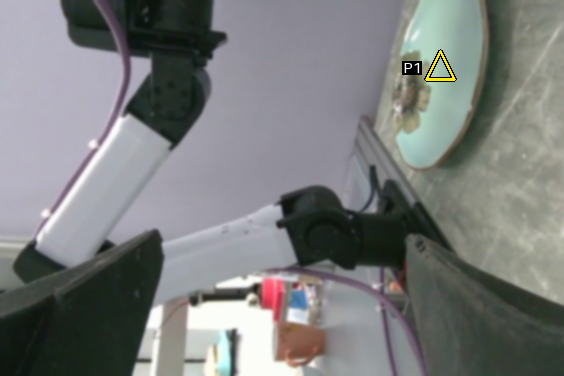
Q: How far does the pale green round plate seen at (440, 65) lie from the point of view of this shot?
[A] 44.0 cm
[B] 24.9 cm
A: [A]
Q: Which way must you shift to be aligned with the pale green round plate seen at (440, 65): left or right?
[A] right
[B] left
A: [A]
